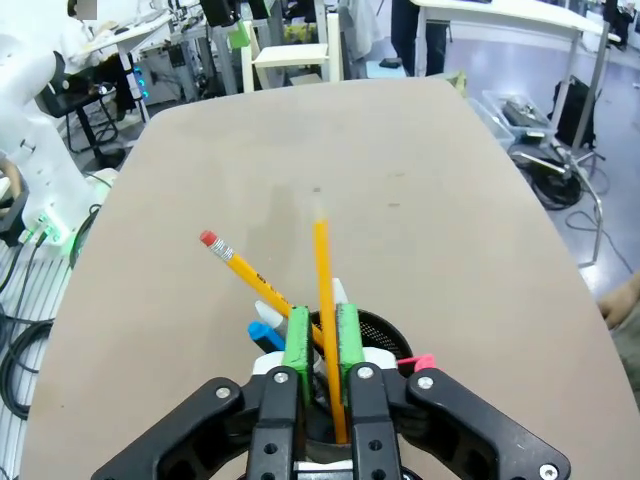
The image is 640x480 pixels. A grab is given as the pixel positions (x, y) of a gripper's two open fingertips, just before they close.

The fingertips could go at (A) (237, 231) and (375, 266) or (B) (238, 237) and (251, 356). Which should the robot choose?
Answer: B

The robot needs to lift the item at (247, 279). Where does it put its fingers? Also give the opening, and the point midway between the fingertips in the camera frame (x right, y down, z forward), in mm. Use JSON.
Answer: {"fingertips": [[227, 313], [266, 270]], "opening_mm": 30, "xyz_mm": [-36, 21, 175]}

